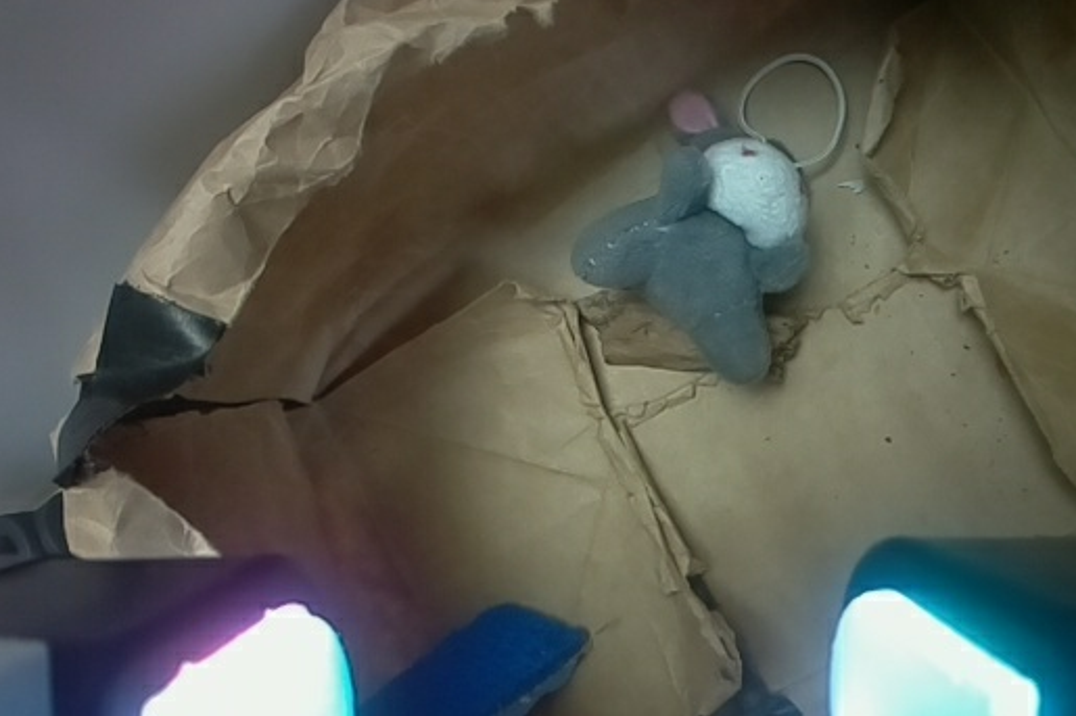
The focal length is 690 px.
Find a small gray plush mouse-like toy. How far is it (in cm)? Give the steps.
Pixel: (707, 247)
Edges: (664, 316), (778, 152)
Size in the image = sqrt((778 - 664)^2 + (316 - 152)^2) = 200 px
Physical size ≈ 4.9 cm
Depth = focal length * physical size / size in the image = 690 * 4.9 / 200 = 16.9 cm
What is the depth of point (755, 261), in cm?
17.0
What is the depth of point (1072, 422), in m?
0.18
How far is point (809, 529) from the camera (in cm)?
19.6
